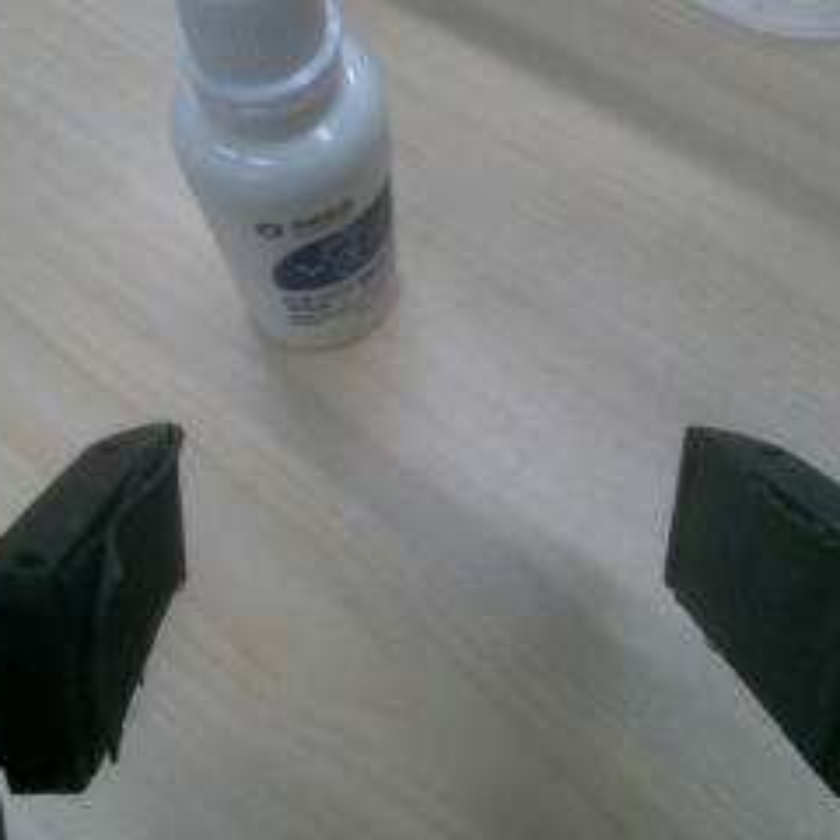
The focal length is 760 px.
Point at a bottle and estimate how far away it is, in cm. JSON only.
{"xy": [295, 173], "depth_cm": 9.9}
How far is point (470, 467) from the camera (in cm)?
13.8
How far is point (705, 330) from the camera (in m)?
0.142
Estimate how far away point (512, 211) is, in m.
0.153
